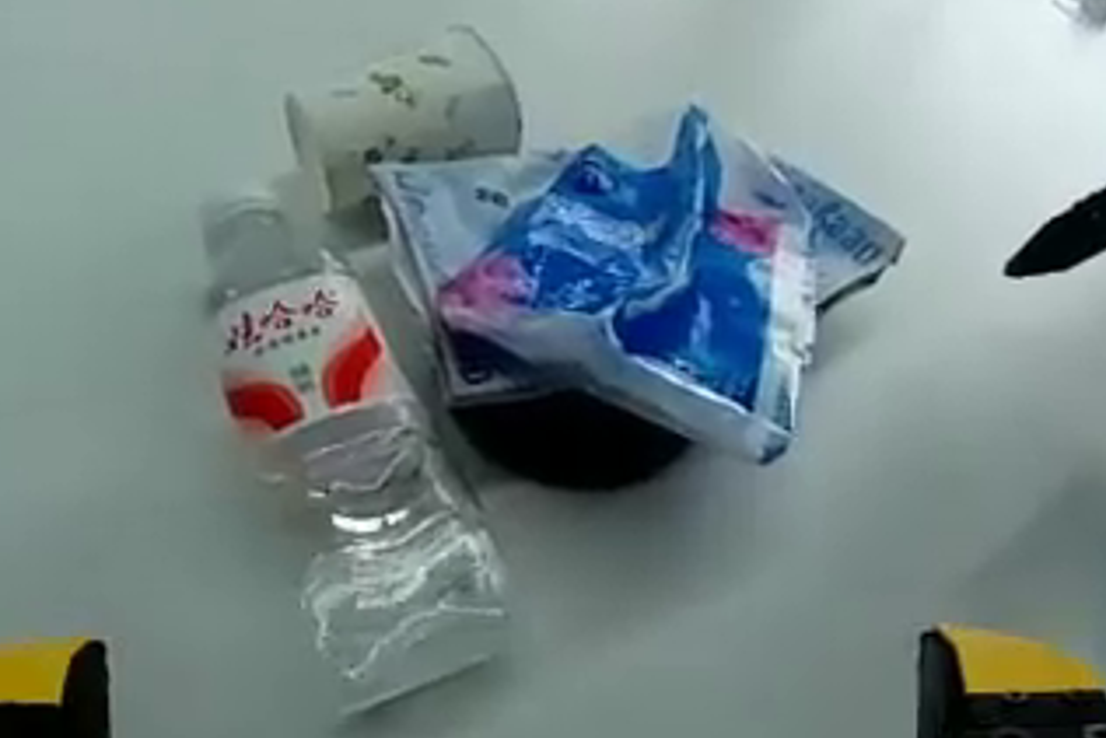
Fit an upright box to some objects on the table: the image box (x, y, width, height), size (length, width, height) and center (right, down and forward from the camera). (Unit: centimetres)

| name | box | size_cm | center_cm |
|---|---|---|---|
| clear plastic bottle | [203, 192, 301, 518] | [16.3, 4.9, 5.8] | [-6.9, 1.5, 20.9] |

